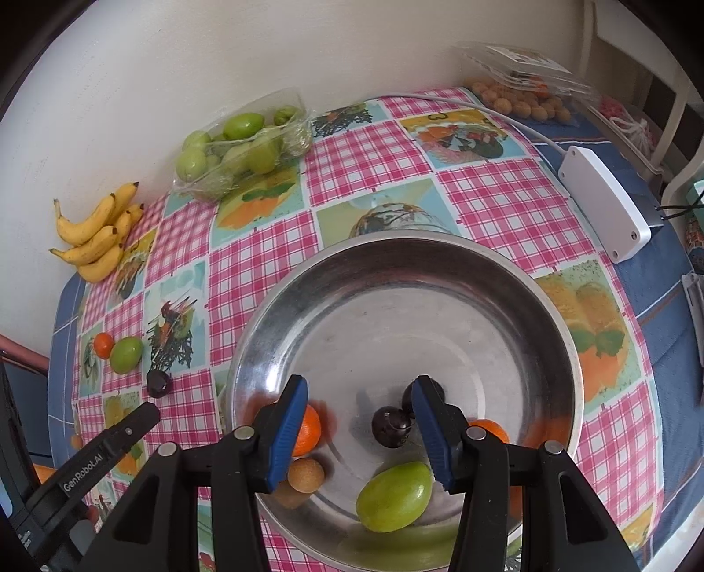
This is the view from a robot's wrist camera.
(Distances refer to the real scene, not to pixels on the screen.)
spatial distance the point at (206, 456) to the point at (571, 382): 189mm.
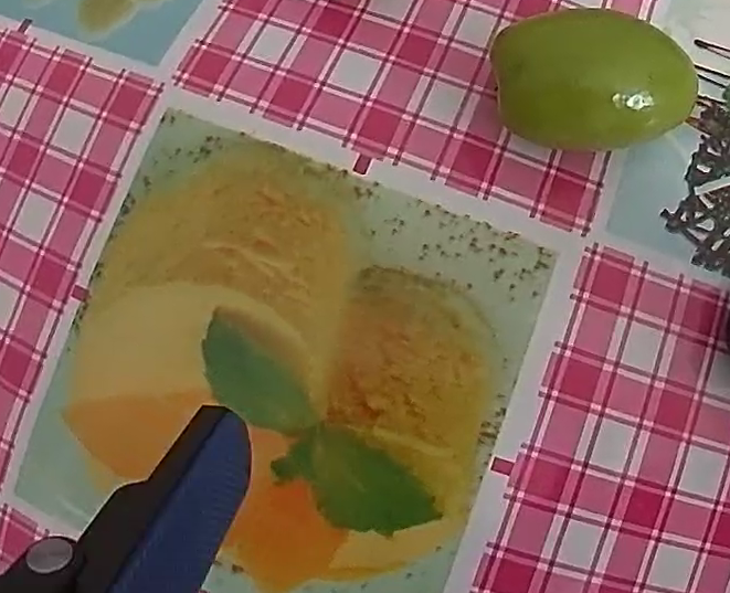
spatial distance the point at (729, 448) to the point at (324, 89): 146mm.
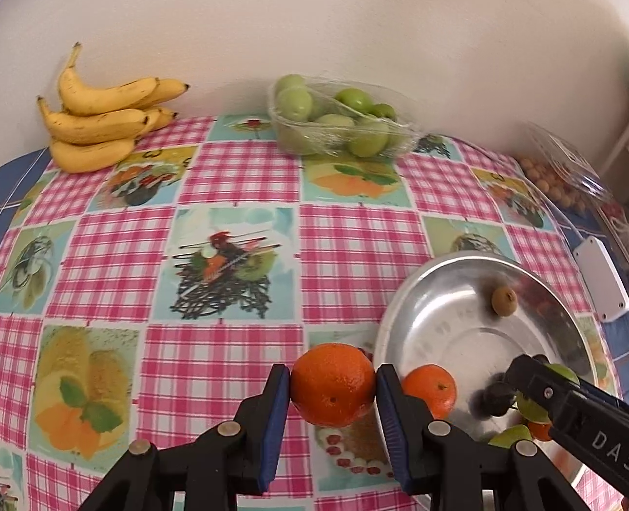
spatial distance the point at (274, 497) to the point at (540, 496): 166mm.
